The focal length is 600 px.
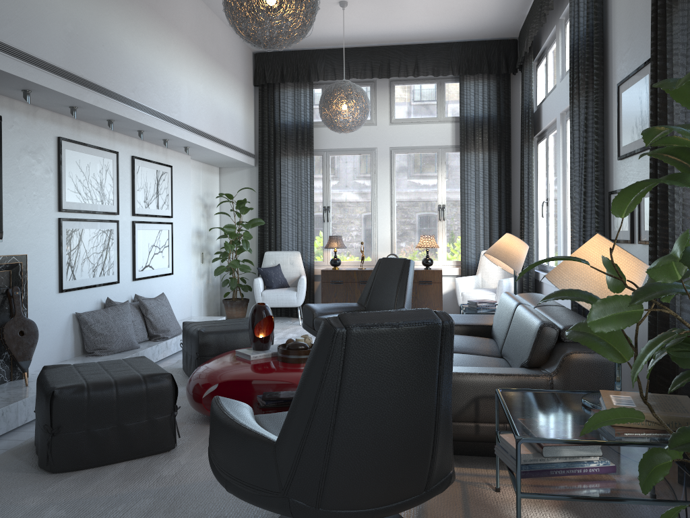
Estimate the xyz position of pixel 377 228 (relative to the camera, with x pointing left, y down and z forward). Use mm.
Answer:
(-395, -75, 7368)

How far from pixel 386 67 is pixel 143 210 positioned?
344 centimetres

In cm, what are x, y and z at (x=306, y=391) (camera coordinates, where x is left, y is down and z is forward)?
(10, 42, 160)

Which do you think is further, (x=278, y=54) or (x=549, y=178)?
(x=278, y=54)

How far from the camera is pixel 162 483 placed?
8.11 ft

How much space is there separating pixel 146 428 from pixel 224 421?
101 centimetres

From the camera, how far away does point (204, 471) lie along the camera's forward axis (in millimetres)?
2593

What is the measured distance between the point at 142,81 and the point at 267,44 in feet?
5.95

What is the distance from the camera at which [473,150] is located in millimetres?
7088

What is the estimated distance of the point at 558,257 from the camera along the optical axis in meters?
1.31

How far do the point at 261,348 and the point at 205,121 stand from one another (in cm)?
307

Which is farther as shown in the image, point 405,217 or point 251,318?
point 405,217

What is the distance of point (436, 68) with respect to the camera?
711 cm

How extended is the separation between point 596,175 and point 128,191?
3.71m

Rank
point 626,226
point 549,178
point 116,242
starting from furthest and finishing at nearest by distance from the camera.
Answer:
point 549,178
point 116,242
point 626,226

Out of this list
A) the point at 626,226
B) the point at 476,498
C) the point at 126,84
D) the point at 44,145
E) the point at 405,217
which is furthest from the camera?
the point at 405,217

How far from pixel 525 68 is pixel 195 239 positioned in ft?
13.6

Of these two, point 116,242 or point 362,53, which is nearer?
point 116,242

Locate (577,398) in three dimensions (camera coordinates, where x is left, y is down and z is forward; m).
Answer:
(-0.87, 0.61, 2.23)

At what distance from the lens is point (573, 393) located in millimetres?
2298

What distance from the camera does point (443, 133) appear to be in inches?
285

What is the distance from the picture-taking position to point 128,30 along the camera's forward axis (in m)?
4.38

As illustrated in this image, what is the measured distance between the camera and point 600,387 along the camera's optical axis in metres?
2.44
